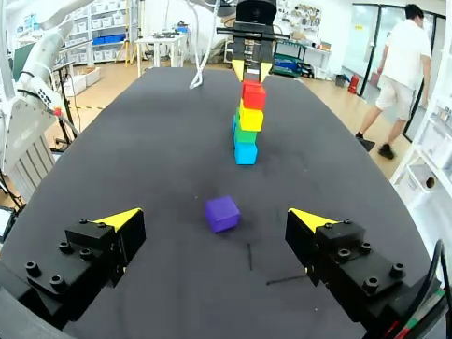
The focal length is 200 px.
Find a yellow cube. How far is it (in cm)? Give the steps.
Location: (250, 117)
Edges: (239, 115), (262, 115)
Size in pixels = 262 − 239 = 23 px
True size ≈ 3.6 cm
Depth = focal length × true size / size in pixels = 200 × 3.6 / 23 = 31.3 cm
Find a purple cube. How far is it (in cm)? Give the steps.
Location: (221, 210)
Edges: (217, 198), (227, 228)
Size in pixels = √((227 − 217)² + (228 − 198)²) = 32 px
True size ≈ 3.7 cm
Depth = focal length × true size / size in pixels = 200 × 3.7 / 32 = 23.1 cm
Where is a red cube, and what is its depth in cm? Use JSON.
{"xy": [255, 93], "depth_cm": 28.7}
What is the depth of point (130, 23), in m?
3.478
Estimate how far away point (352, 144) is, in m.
0.420
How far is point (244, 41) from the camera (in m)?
0.329
